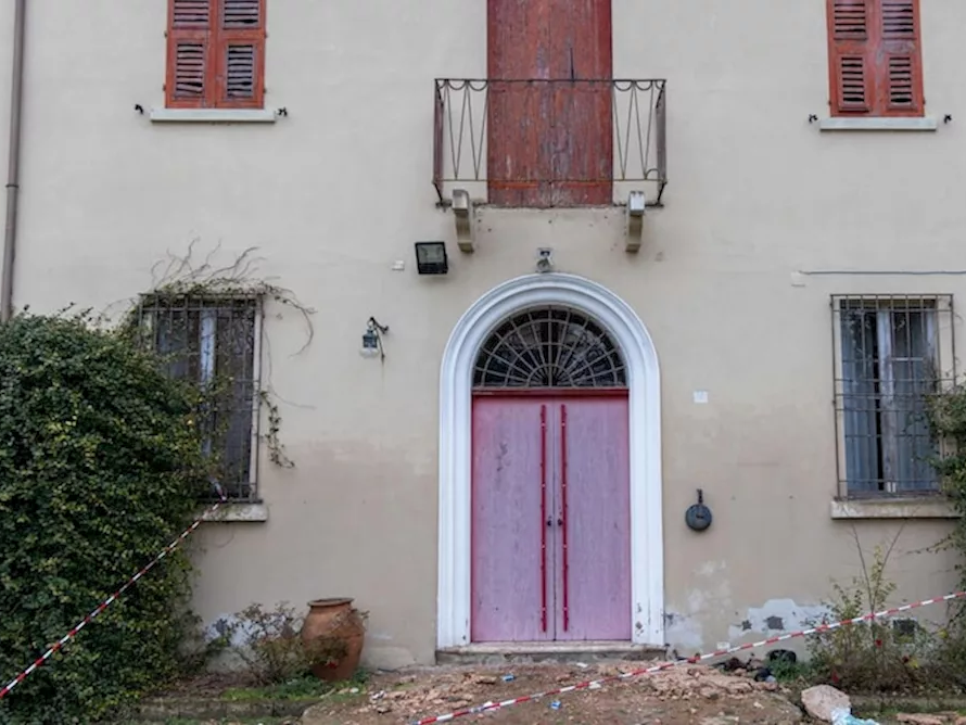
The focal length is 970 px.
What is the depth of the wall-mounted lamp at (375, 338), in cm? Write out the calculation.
Endpoints: (375, 316), (370, 356)
Physical size ≈ 31.5 cm
Size in the image = √((375 - 370)² + (356 - 316)²) = 40 px
Depth = focal length × physical size / size in the image = 970 × 31.5 / 40 = 763.9 cm
